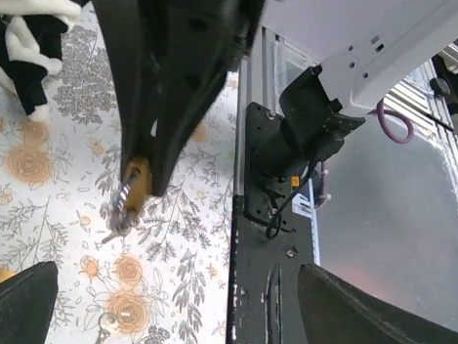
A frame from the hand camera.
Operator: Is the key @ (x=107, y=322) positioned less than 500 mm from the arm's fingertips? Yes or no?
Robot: yes
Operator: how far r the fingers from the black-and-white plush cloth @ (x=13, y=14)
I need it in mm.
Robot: 403
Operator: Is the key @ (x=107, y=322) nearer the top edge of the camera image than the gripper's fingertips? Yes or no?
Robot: no
